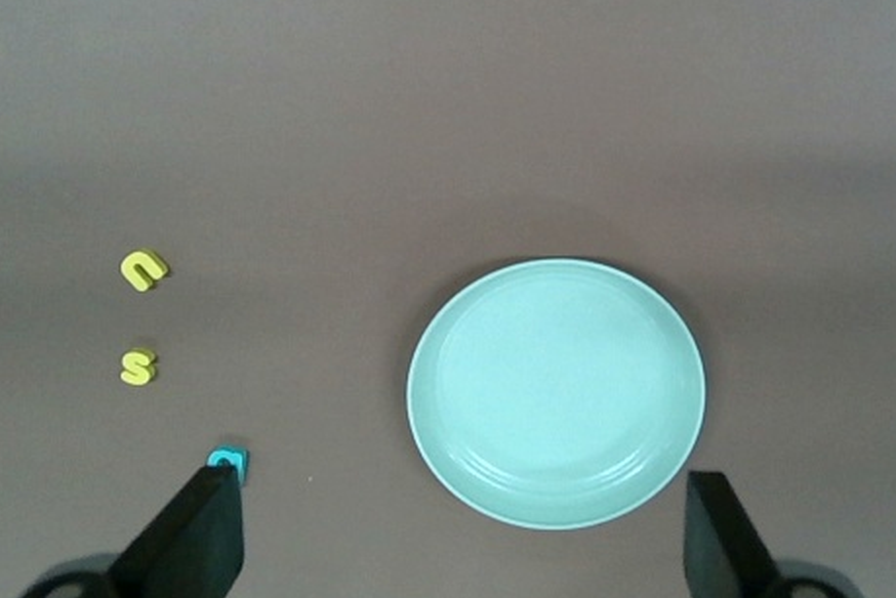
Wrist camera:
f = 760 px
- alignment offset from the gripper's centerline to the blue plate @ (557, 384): 4.0 centimetres right; 10.0 centimetres down.
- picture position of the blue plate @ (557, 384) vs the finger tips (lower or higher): Higher.
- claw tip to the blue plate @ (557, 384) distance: 36.5 centimetres.
